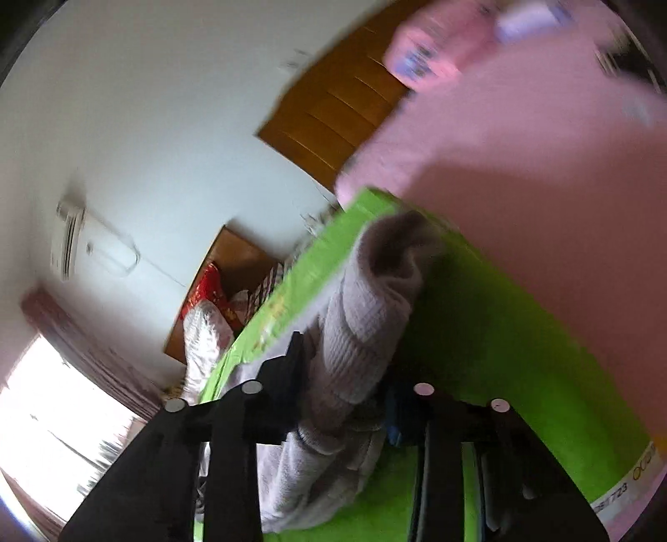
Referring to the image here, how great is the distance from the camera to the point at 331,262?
0.434 meters

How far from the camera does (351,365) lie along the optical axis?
0.085 m

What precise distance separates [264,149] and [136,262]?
4.533 ft

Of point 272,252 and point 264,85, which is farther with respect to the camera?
point 272,252

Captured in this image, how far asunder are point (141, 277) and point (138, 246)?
28.6cm

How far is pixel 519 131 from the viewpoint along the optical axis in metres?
0.317

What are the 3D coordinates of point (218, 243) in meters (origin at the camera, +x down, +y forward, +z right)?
(-0.221, 1.664, -0.810)

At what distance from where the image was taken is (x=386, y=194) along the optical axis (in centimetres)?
45.2

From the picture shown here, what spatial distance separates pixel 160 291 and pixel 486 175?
7.442ft

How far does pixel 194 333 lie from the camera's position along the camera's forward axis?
155.0 cm

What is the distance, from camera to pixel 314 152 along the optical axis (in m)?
1.345

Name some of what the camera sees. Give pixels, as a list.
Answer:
- pants (367,317)
- sheet (480,317)

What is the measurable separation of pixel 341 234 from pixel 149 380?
9.130 feet

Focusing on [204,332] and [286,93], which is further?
[204,332]

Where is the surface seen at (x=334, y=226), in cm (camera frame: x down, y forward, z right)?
(-10.5, 54.5, -0.1)

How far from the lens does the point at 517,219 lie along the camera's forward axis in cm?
25.9

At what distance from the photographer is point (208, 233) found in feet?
5.422

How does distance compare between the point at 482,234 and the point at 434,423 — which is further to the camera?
the point at 482,234
